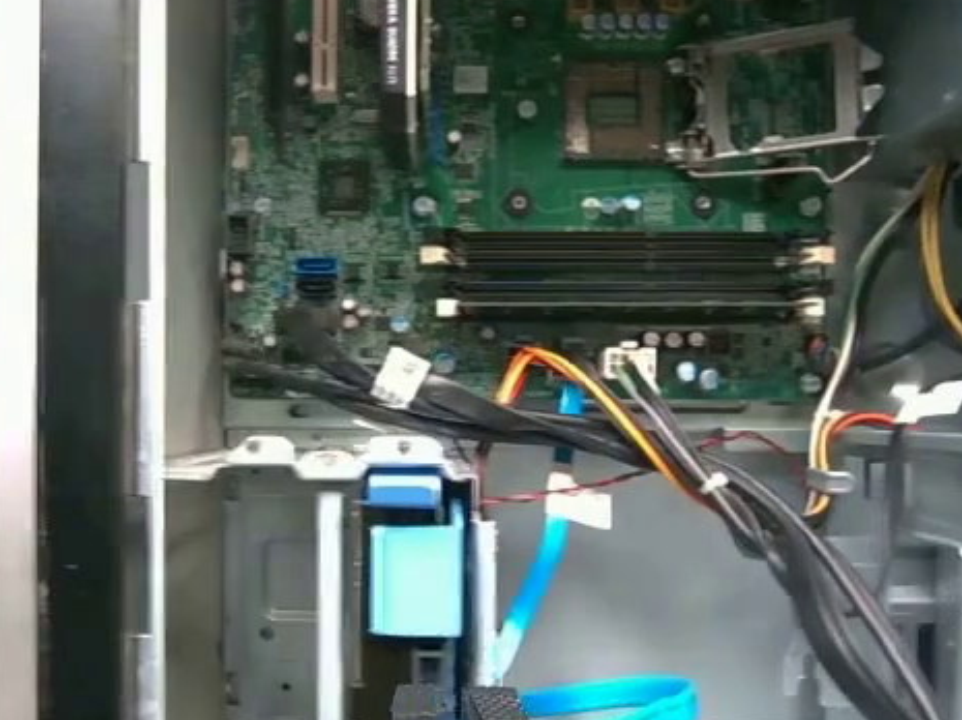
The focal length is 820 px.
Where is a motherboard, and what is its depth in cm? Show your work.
Location: (524, 123)
Opposite edges: (230, 153), (818, 153)
Apparent size = 818 - 230 = 588 px
Physical size ≈ 23.1 cm
Depth = focal length × physical size / apparent size = 820 × 23.1 / 588 = 32.2 cm
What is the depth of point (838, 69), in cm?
30.9
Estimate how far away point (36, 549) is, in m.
0.182
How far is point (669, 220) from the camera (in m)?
0.332
